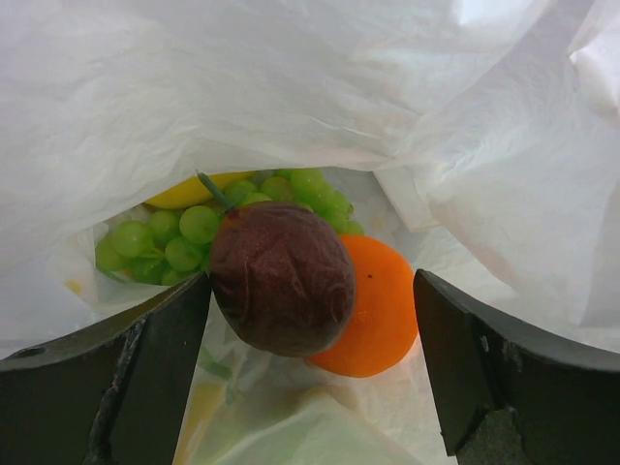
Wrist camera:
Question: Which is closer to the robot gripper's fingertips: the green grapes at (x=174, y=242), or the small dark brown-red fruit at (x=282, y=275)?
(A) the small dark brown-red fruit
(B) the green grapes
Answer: A

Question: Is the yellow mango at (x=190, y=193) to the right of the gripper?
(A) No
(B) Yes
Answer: A

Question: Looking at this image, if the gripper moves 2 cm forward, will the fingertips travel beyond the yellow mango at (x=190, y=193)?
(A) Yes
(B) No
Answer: B

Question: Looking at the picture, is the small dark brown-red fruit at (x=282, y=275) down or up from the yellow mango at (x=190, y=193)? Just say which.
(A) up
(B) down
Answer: B

